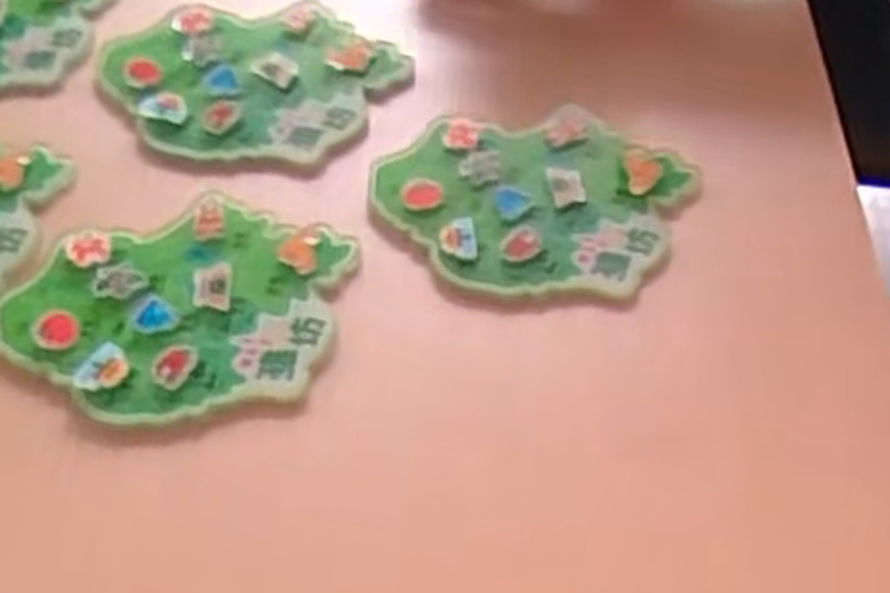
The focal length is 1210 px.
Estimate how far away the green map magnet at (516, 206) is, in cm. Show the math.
Opposite edges: (370, 189), (699, 189)
True span ≈ 12.3 cm
Span in pixels = 699 − 370 = 329 px
Depth = focal length × true span / span in pixels = 1210 × 12.3 / 329 = 45.2 cm
